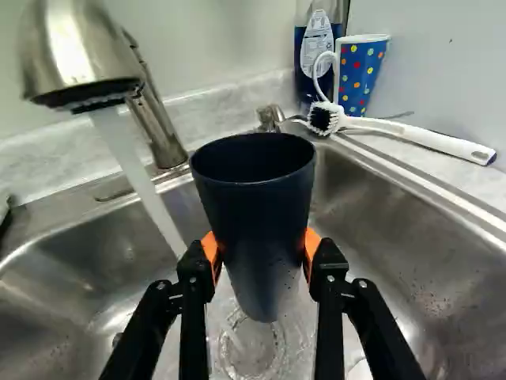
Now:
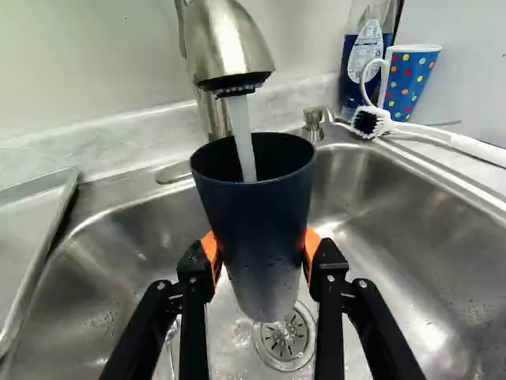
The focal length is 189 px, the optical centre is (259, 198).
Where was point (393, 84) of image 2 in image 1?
[344, 77]
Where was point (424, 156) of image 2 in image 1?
[379, 151]
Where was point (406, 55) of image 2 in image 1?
[354, 46]
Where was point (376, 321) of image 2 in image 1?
on the gripper
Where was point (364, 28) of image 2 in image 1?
[312, 20]
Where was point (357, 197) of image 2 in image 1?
[320, 195]
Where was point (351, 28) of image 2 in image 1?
[300, 19]
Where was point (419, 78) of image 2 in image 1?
[369, 70]
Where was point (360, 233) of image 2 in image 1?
[326, 231]
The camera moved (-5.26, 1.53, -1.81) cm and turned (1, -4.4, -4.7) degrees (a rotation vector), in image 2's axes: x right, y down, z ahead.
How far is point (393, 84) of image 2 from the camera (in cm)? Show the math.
In image 1: (344, 77)
Lens distortion: small
With the camera's turn undone = (344, 77) rotated by (-1, 4.4, 4.7) degrees = (371, 85)
Disparity in x = 371 - 393 = -22 px
Pixels from centre = 371 - 259 = 112 px
Depth = (focal length * move right - pixels from centre * move ahead) / disparity = (189 * (-5.26) - 112 * (-1.81)) / (-22) = (-994.14 - (-202.72)) / (-22) = -791.42 / (-22) = 36.0 cm
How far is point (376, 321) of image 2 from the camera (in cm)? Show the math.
In image 1: it moves with the camera, so can't triangulate
Depth by eye: about 9.7 cm
